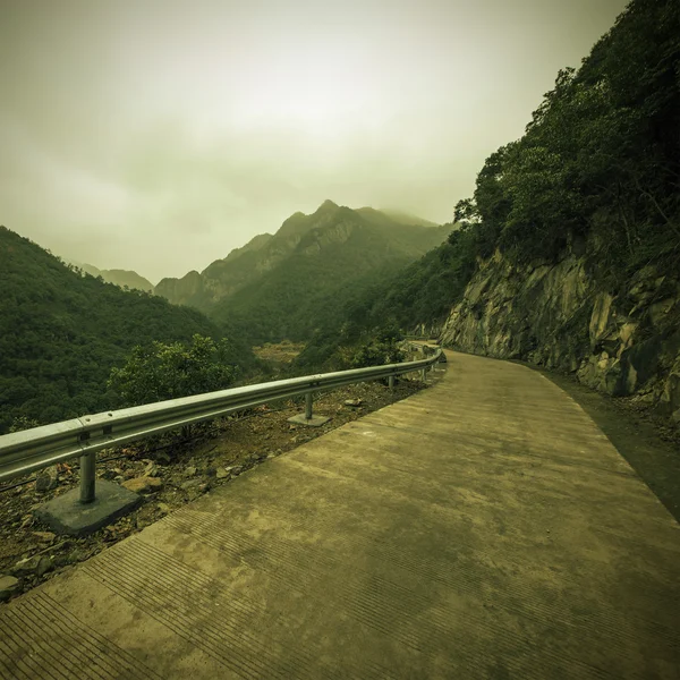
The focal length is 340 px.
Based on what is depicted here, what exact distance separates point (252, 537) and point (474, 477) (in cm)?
214

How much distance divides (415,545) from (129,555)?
181 cm

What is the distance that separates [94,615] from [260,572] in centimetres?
79

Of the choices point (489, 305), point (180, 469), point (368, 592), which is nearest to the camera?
point (368, 592)

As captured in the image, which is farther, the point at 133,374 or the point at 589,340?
the point at 589,340

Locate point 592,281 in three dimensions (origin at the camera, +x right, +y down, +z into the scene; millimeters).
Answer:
(11419, -2643, 15234)

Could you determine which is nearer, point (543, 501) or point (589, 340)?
point (543, 501)

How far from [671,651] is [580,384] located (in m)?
11.4

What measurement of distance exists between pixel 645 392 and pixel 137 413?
938 cm

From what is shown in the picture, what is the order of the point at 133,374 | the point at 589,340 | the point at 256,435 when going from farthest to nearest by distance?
the point at 589,340 → the point at 133,374 → the point at 256,435

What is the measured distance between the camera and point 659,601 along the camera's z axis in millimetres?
1842

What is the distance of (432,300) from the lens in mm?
46344

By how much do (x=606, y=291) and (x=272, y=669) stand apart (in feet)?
49.4

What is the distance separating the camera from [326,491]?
2.91m

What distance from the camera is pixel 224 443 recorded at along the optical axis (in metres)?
4.23

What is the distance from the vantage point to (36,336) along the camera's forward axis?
61.3 meters

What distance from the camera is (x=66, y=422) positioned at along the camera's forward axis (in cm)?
244

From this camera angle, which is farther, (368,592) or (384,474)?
(384,474)

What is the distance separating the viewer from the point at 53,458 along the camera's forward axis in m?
2.31

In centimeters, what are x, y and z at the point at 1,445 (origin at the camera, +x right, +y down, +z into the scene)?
(-203, 63, 202)

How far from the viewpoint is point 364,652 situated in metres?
1.49

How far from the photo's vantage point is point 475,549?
2.22 metres

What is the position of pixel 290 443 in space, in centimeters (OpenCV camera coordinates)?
(-62, 131, 423)
